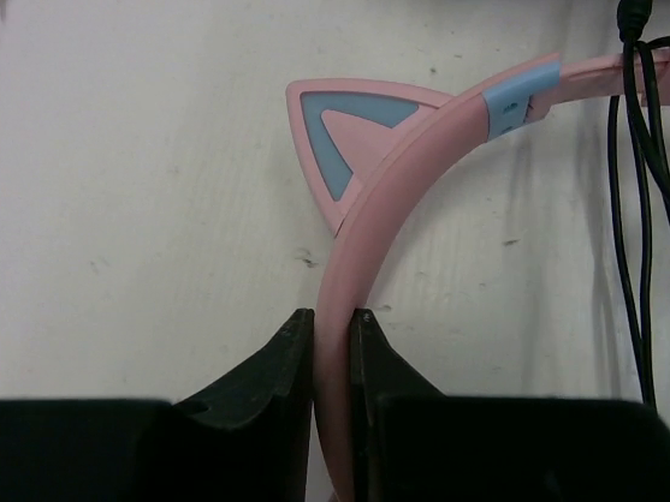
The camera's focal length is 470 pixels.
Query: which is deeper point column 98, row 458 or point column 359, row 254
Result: As for point column 98, row 458 and point column 359, row 254, the farther away is point column 359, row 254.
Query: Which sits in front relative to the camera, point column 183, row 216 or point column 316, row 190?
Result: Between point column 316, row 190 and point column 183, row 216, the nearer to the camera turns out to be point column 316, row 190.
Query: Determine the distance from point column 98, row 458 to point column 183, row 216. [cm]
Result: Taking depth into account, point column 98, row 458 and point column 183, row 216 are 15.3 cm apart.
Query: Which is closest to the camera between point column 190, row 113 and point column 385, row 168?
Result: Of point column 190, row 113 and point column 385, row 168, the camera is closer to point column 385, row 168.
